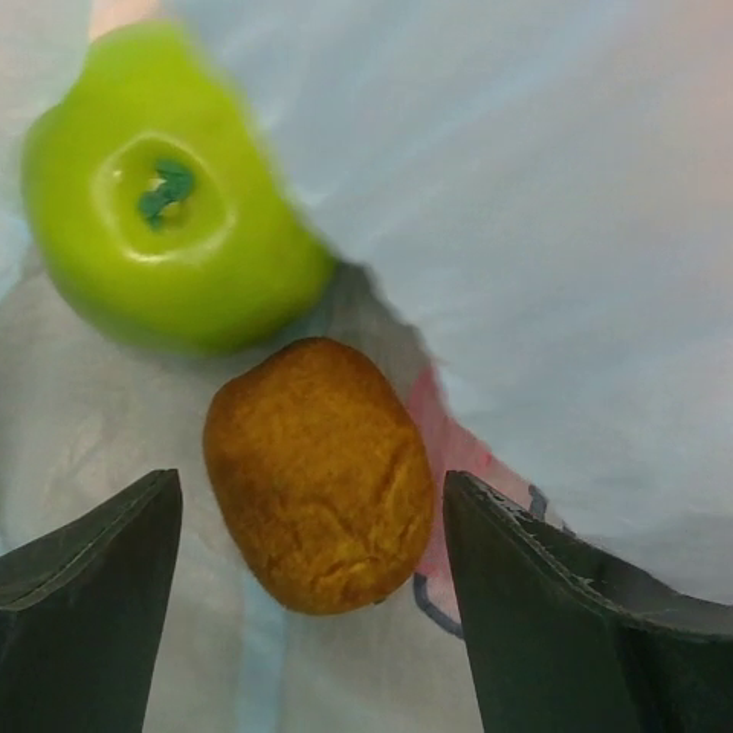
### To pass between the apple located at <171, 190> and the orange fruit located at <321, 475> without going around either, which side of the orange fruit located at <321, 475> should the fingers skim past, right or left?
left

### From the camera's view, which side of the orange fruit located at <321, 475> should you push, right or left, to slide it away from the apple located at <171, 190>?
left

